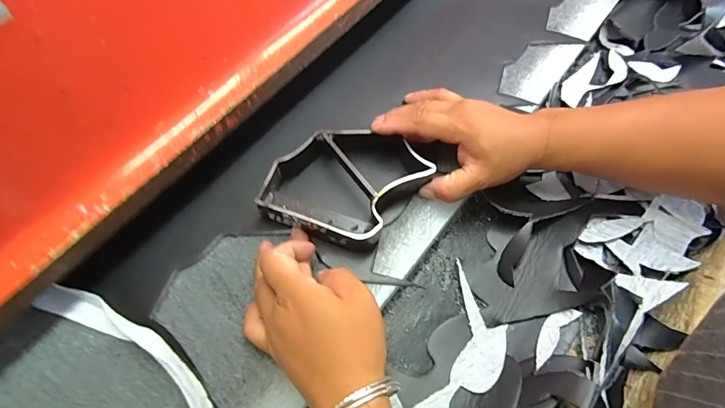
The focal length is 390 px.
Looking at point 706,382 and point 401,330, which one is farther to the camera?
point 401,330

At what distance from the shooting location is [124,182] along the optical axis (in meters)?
0.30

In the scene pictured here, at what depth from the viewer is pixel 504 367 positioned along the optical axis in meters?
0.33

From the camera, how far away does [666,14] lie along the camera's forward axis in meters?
0.47

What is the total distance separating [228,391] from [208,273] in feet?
0.32

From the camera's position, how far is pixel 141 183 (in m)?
0.30

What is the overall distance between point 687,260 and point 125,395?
0.47m

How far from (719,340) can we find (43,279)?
16.16 inches

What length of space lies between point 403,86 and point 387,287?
22.4 cm

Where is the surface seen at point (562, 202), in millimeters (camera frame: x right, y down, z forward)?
(195, -1, 383)

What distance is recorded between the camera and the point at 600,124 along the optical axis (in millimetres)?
324

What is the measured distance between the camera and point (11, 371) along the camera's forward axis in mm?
299

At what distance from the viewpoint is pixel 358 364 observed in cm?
24.6

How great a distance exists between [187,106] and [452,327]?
293mm

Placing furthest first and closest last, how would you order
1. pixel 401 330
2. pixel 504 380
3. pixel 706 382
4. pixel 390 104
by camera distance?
1. pixel 390 104
2. pixel 401 330
3. pixel 504 380
4. pixel 706 382

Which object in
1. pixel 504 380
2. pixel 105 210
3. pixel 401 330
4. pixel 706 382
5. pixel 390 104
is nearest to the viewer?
pixel 706 382

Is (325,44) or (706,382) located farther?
(325,44)

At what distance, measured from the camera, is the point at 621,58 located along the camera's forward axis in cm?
46.0

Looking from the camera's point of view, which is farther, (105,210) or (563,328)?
(563,328)

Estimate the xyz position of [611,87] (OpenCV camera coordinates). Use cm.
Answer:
(28.4, -13.2, 44.7)

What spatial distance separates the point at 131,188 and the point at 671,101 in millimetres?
430

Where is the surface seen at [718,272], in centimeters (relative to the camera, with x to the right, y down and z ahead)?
(29.0, 5.6, 32.0)

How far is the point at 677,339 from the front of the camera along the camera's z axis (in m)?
0.31
